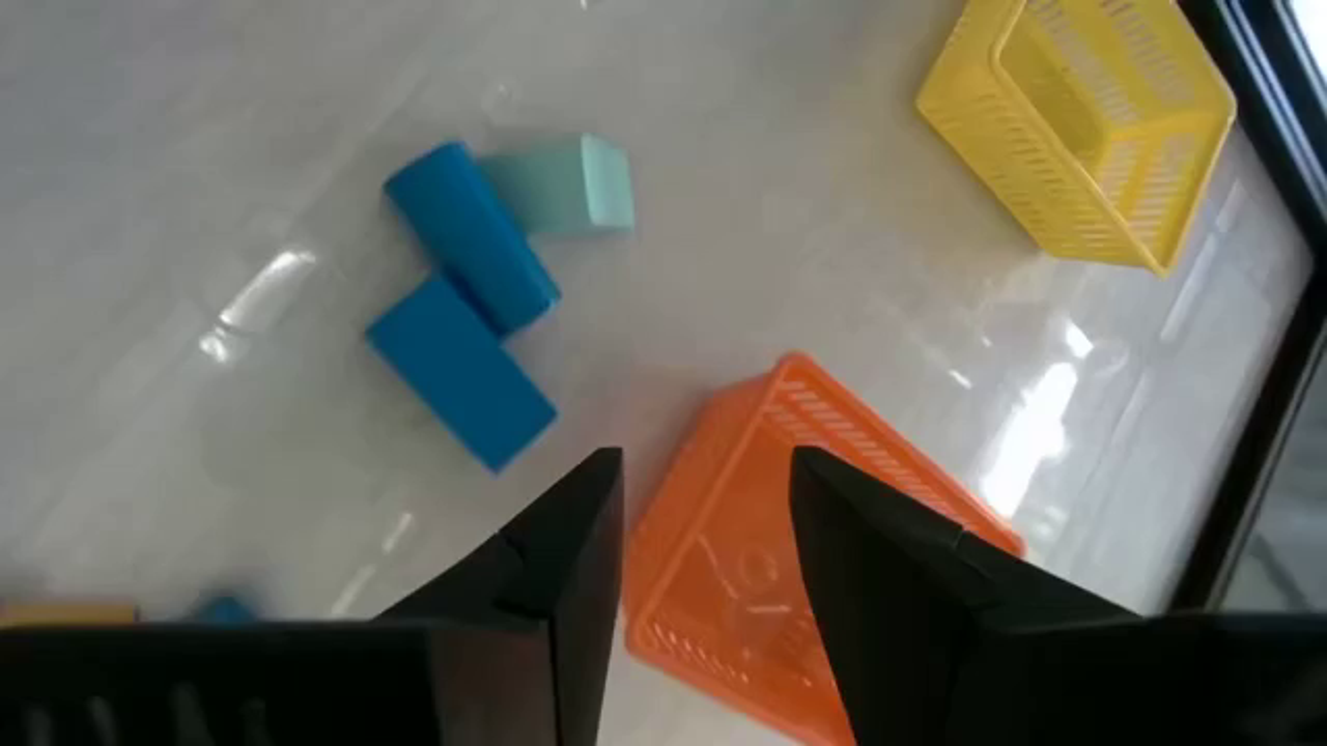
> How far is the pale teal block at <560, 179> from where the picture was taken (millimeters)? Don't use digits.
two hundred twenty-four millimetres
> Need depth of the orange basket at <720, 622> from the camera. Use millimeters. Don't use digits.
two hundred eighty millimetres
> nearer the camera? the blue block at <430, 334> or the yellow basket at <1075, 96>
the blue block
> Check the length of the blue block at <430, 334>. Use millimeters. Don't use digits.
fifty-nine millimetres
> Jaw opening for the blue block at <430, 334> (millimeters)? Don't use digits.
twenty-nine millimetres
